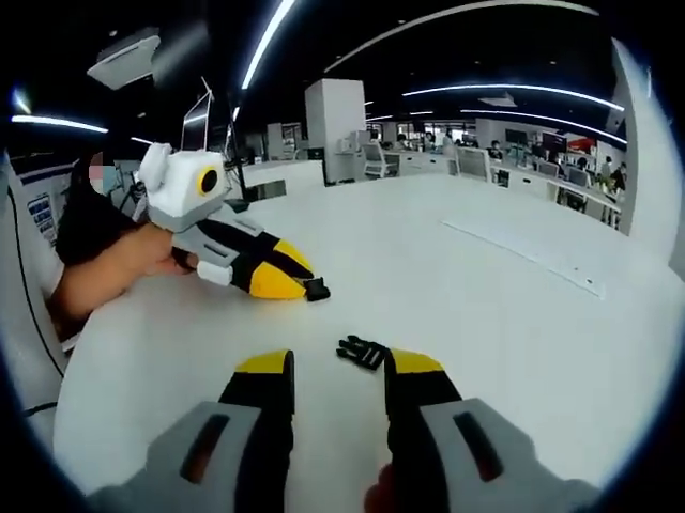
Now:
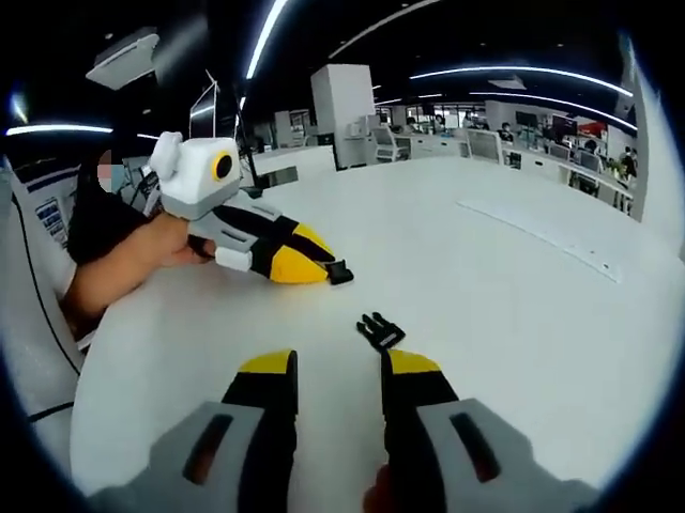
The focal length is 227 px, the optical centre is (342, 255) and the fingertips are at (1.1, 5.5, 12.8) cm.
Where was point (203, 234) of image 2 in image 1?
[186, 247]
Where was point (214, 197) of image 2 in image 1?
[199, 210]
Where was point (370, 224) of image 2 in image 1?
[354, 242]
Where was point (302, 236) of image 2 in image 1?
[282, 253]
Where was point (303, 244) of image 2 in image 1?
[283, 260]
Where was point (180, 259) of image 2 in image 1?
[163, 268]
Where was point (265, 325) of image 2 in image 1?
[245, 338]
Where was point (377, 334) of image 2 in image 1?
[359, 354]
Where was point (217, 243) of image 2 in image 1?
[200, 256]
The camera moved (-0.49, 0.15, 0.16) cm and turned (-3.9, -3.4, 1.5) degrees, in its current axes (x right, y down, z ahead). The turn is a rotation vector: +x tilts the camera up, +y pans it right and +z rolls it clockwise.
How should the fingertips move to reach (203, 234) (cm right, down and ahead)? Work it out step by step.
In image 1: (186, 247)
Lens distortion: too large to triangulate
Depth ≈ 16.9 cm
Right of the camera ≈ -12.0 cm
Down from the camera ≈ -1.8 cm
From the fingertips = (right, down, depth) - fingertips = (-12.0, -1.8, 16.9) - (1.1, 5.5, 12.8) = (-13.1, -7.3, 4.1) cm
Between the fingers? no
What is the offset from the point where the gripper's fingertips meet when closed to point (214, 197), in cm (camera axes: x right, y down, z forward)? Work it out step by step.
In image 1: (199, 210)
Lens distortion: too large to triangulate
Depth ≈ 16.8 cm
Right of the camera ≈ -11.0 cm
Down from the camera ≈ -5.0 cm
From the fingertips = (right, down, depth) - fingertips = (-11.0, -5.0, 16.8) - (1.1, 5.5, 12.8) = (-12.1, -10.5, 4.0) cm
Between the fingers? no
